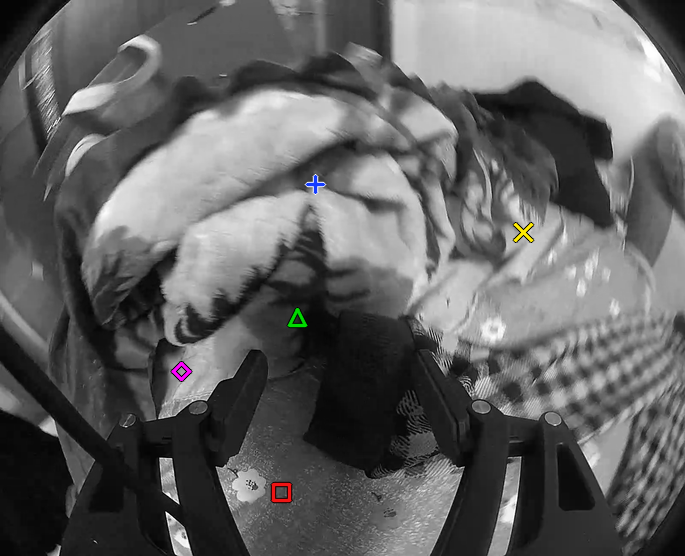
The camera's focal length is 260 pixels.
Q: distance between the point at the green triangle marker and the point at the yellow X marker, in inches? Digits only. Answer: 10.4
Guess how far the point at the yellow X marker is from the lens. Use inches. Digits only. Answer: 9.5
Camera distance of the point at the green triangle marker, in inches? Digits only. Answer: 5.2
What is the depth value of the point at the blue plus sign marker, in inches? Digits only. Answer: 5.9
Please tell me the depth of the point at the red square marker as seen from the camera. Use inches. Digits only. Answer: 4.6
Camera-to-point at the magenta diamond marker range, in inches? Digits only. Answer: 6.6
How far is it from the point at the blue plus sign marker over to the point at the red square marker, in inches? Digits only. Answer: 7.4
